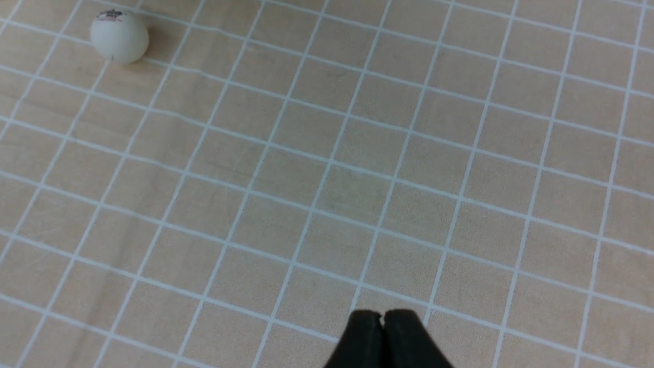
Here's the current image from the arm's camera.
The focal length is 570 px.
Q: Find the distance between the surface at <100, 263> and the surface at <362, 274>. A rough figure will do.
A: around 7 inches
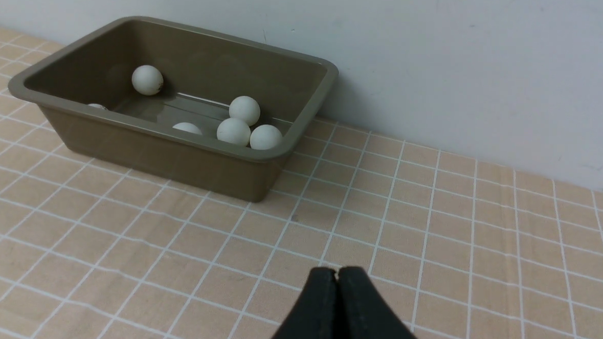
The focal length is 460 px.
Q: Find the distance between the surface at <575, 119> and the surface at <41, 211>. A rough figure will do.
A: around 23 inches
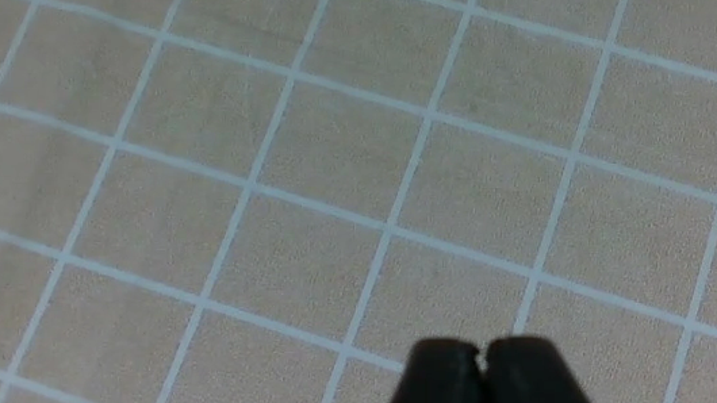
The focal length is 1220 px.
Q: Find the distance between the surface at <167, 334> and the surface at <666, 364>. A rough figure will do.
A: around 6 inches
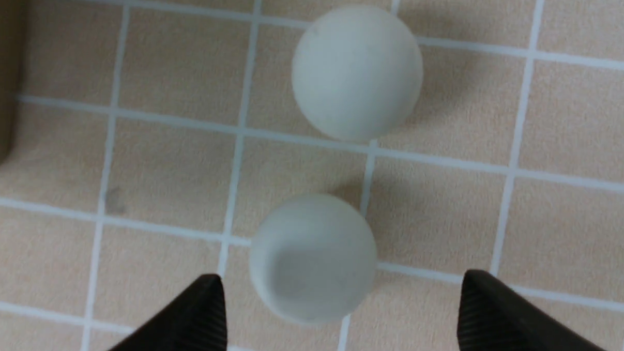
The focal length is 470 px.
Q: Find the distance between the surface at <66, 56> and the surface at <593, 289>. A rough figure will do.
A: around 8 inches
